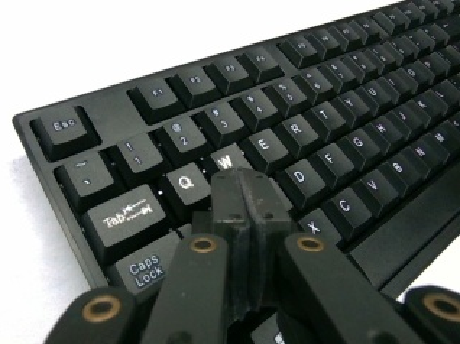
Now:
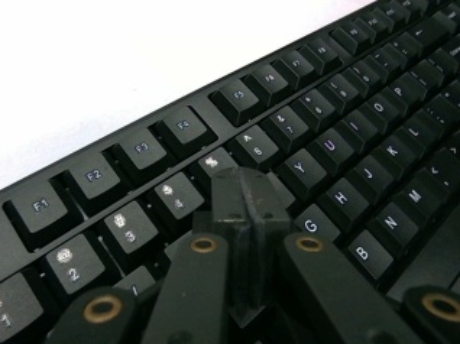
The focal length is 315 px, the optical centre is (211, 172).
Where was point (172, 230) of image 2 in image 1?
[254, 129]
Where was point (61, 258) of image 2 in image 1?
[175, 130]
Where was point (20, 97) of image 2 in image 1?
[122, 33]
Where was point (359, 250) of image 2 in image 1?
[396, 165]
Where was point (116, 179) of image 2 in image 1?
[213, 86]
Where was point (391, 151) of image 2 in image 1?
[421, 104]
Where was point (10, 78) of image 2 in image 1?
[114, 18]
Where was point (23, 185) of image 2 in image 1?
[144, 80]
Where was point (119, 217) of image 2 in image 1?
[216, 111]
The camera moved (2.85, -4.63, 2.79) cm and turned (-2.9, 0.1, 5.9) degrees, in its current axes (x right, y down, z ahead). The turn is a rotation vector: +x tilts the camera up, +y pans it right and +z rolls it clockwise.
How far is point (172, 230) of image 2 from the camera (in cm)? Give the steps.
Same point in image 1: (254, 129)
Lens distortion: small
Corrected for the turn = (254, 129) rotated by (2.9, -0.1, -5.9) degrees = (248, 108)
Shift in y = 108 - 230 = -122 px
Pixels from centre = 108 - 172 = -64 px
Depth = (focal length · move down - pixels from centre · move ahead) / shift = (315 · (-4.63) - (-64) · 2.79) / (-122) = (-1458.45 - (-178.56)) / (-122) = -1279.89 / (-122) = 10.5 cm
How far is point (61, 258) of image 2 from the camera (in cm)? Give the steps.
Same point in image 1: (175, 130)
Lens distortion: small
Corrected for the turn = (175, 130) rotated by (2.9, -0.1, -5.9) degrees = (169, 118)
Shift in y = 118 - 258 = -140 px
Pixels from centre = 118 - 172 = -54 px
Depth = (focal length · move down - pixels from centre · move ahead) / shift = (315 · (-4.63) - (-54) · 2.79) / (-140) = (-1458.45 - (-150.66)) / (-140) = -1307.79 / (-140) = 9.3 cm
